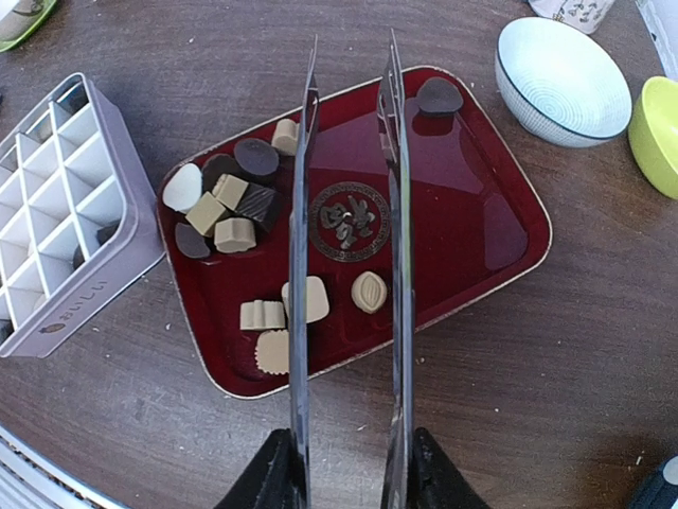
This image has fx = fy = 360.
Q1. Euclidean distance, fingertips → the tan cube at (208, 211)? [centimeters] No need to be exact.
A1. Roughly 18 cm.

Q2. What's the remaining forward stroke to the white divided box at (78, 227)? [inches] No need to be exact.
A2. Something like 5 in.

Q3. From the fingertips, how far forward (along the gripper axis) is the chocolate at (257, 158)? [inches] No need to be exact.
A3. Still 7 in.

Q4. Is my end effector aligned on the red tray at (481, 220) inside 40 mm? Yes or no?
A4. No

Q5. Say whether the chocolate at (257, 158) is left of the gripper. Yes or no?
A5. Yes

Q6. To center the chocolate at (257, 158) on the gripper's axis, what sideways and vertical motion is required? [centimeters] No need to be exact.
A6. It's 6 cm left and 5 cm up in the gripper's frame.

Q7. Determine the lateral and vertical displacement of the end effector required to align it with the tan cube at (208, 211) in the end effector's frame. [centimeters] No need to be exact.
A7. The alignment correction needed for the tan cube at (208, 211) in gripper coordinates is 9 cm left and 2 cm up.

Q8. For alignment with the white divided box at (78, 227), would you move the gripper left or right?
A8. From what I can see, left.

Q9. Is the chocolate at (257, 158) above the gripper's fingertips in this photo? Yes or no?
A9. Yes.

